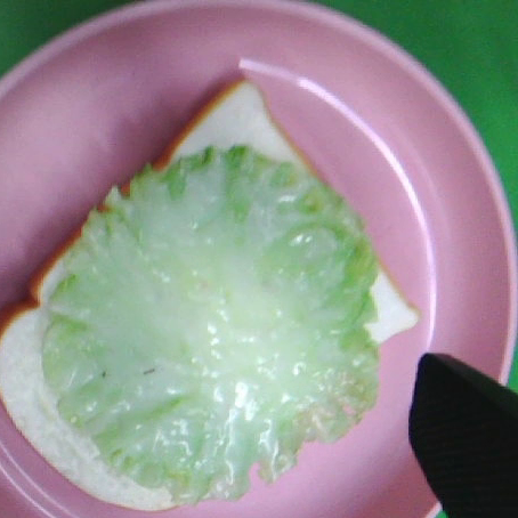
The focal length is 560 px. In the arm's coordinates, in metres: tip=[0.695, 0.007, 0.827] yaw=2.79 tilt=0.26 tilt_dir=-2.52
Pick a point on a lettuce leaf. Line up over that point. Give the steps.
Lettuce leaf: at (212, 341)
Going straight down, the gripper lands at: (153, 314)
Offset right in the image ≈ 0.021 m
Offset up in the image ≈ -0.010 m
Image right, in the arm's axes = (cos(yaw), sin(yaw)) = (cos(2.79), sin(2.79)) = (-0.939, 0.344)
Image up, in the arm's axes = (-sin(yaw), cos(yaw)) = (-0.344, -0.939)
Move = offset right · image right + offset up · image up = 0.021 · (-0.939, 0.344) + (-0.010) · (-0.344, -0.939) = (-0.016, 0.017) m
New position = tip + move = (0.695, 0.007) + (-0.016, 0.017) = (0.679, 0.024) m
Distance to move = √((-0.016)² + 0.017²) = 0.023 m
Lined up already (within 0.02 m)? 0.023 ≥ 0.02, so no
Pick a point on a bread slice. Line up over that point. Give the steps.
Bread slice: at (247, 113)
Going straight down, the gripper lands at: (153, 314)
Offset right in the image ≈ 0.032 m
Offset up in the image ≈ 0.066 m
Image right, in the arm's axes = (cos(yaw), sin(yaw)) = (cos(2.79), sin(2.79)) = (-0.939, 0.344)
Image up, in the arm's axes = (-sin(yaw), cos(yaw)) = (-0.344, -0.939)
Move = offset right · image right + offset up · image up = 0.032 · (-0.939, 0.344) + 0.066 · (-0.344, -0.939) = (-0.053, -0.051) m
New position = tip + move = (0.695, 0.007) + (-0.053, -0.051) = (0.642, -0.044) m
Distance to move = √((-0.053)² + (-0.051)²) = 0.074 m
Lined up already (within 0.02 m)? 0.074 ≥ 0.02, so no
